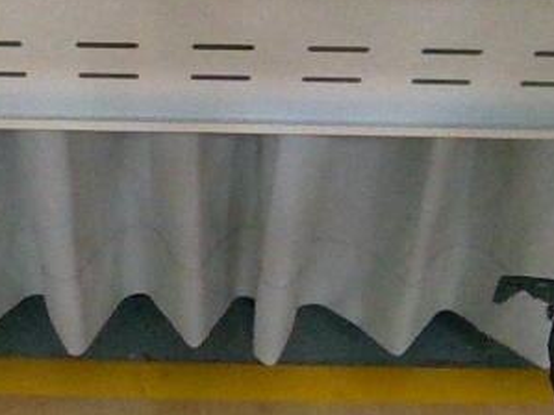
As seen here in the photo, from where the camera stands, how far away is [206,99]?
1.938ft

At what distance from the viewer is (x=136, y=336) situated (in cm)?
83.4

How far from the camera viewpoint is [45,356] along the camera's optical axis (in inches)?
31.69

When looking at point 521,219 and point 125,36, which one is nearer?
point 125,36

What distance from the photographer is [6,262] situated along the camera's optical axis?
0.787 m

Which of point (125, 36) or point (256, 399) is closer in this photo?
point (125, 36)

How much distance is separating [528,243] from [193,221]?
335 millimetres

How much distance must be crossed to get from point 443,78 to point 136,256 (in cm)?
37.8

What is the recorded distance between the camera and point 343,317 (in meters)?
0.869

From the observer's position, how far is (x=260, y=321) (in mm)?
820

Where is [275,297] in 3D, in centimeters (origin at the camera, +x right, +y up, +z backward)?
(-0.4, -9.3, -79.0)

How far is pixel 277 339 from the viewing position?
0.833 meters

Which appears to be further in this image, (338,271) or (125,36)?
(338,271)

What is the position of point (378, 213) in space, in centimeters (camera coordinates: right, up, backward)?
(10.5, -0.6, -81.4)

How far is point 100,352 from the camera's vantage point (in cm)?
87.5

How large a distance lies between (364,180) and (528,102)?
0.208 m

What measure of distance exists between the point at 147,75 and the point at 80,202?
0.726 feet

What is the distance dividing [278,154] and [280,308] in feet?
0.592

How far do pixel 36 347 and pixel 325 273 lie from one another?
0.336 metres

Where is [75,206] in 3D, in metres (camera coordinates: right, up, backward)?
(-0.204, 0.001, -0.729)

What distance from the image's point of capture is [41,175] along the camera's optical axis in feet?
2.232
